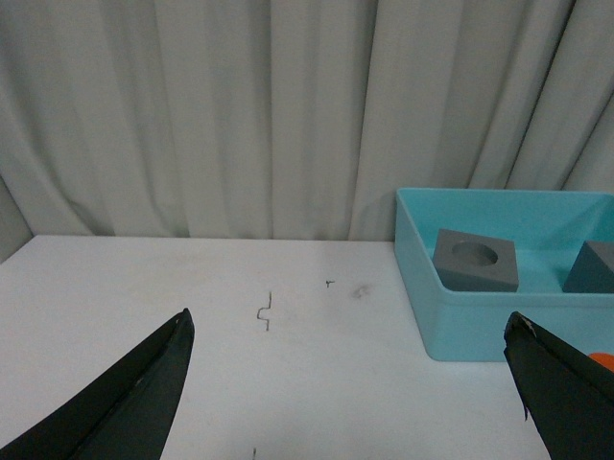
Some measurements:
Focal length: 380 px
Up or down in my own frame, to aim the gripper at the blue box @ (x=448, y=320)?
Down
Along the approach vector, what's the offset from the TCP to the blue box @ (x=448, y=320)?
20.0 cm
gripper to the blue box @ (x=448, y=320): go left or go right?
Right
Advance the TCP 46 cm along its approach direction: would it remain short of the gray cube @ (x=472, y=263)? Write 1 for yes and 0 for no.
0
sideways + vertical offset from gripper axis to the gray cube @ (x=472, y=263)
18.2 cm to the right and 17.7 cm down
